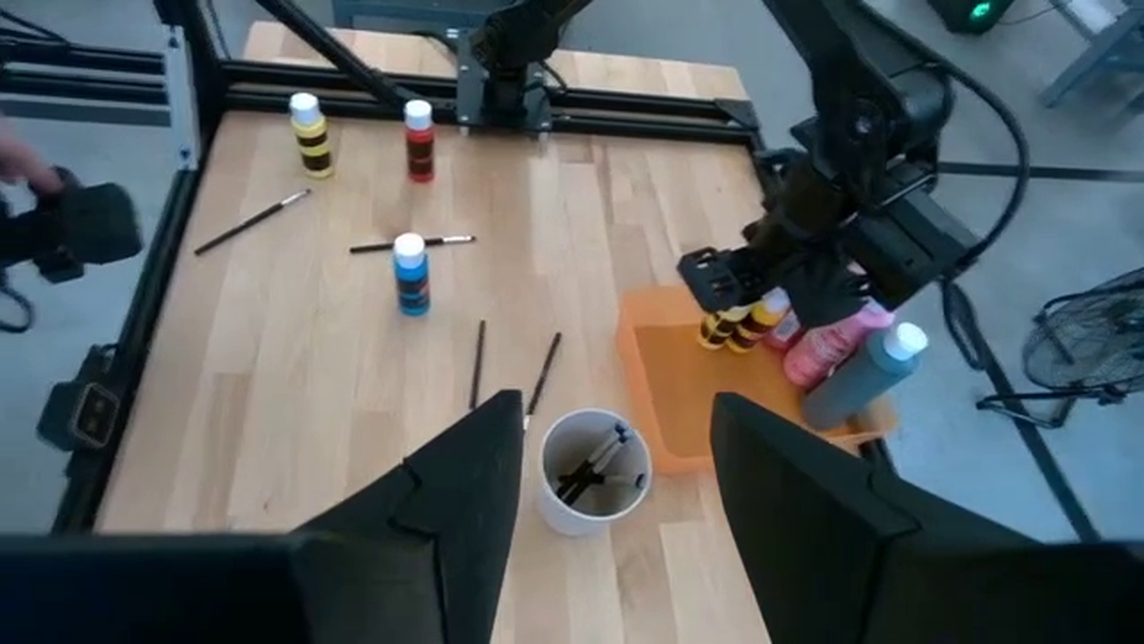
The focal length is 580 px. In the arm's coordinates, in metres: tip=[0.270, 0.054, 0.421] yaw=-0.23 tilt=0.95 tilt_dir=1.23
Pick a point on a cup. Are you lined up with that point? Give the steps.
Cup: at (581, 430)
Spot straight below the gripper: (500, 633)
Error right in the picture ≈ 0.051 m
Error up in the picture ≈ 0.137 m
Picture right, in the arm's axes = (cos(yaw), sin(yaw)) = (cos(-0.23), sin(-0.23)) = (0.974, -0.228)
Picture up, in the arm's axes = (-sin(yaw), cos(yaw)) = (0.228, 0.974)
Move = error right * picture right + error up * picture up = 0.051 * (0.974, -0.228) + 0.137 * (0.228, 0.974) = (0.081, 0.122) m
New position = tip + move = (0.270, 0.054) + (0.081, 0.122) = (0.351, 0.176) m
Distance to move = sqrt(0.081^2 + 0.122^2) = 0.146 m
Lined up (within 0.02 m)? 0.146 >= 0.02, so no
